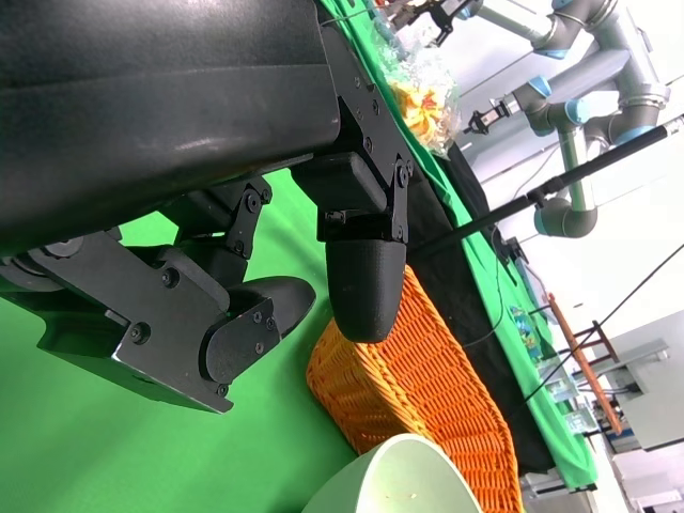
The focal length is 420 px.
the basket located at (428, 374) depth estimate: 481 mm.
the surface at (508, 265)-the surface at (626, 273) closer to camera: The surface at (508, 265).
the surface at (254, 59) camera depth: 72 mm.
